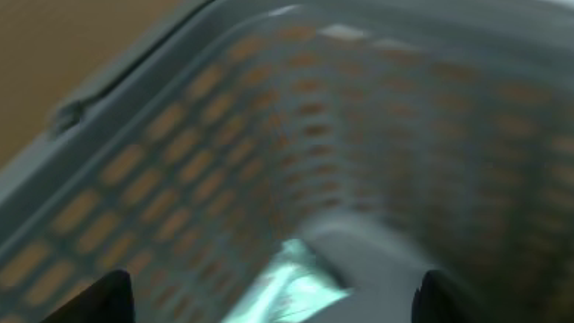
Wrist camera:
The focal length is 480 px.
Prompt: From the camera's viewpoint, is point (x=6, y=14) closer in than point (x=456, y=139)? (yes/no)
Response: No.

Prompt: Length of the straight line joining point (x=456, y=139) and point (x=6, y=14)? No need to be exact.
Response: 13 inches.

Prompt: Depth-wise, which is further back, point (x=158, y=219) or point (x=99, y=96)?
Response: Point (x=158, y=219).

